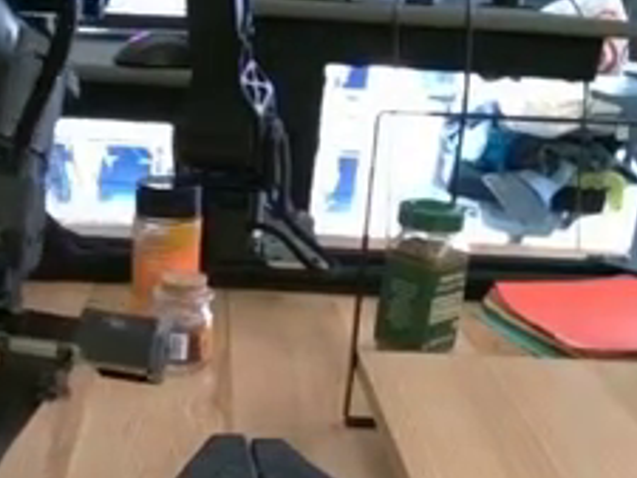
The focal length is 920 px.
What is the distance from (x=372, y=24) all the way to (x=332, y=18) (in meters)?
0.046

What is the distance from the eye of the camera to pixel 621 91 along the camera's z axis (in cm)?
272.1

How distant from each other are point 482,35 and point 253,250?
46.2 cm

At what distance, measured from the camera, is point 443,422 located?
0.450 meters

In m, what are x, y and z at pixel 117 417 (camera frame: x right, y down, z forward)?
(-0.117, 0.104, 0.518)

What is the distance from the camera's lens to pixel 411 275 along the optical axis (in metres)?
0.625

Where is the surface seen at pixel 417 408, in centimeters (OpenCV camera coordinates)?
(4.7, 8.4, 46.1)

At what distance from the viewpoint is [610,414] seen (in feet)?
1.577

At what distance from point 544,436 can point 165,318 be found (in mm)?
255

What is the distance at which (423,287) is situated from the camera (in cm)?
62.5

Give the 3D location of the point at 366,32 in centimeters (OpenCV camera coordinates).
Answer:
(4.8, -23.2, 108.8)

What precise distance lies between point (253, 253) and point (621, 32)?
0.577 metres

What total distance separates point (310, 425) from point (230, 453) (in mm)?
443

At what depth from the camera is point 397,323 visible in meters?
0.636

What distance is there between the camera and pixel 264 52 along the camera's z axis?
42.54 inches

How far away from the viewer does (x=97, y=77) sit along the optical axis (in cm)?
103.5

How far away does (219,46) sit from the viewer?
0.682 metres

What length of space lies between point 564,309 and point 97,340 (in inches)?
18.66
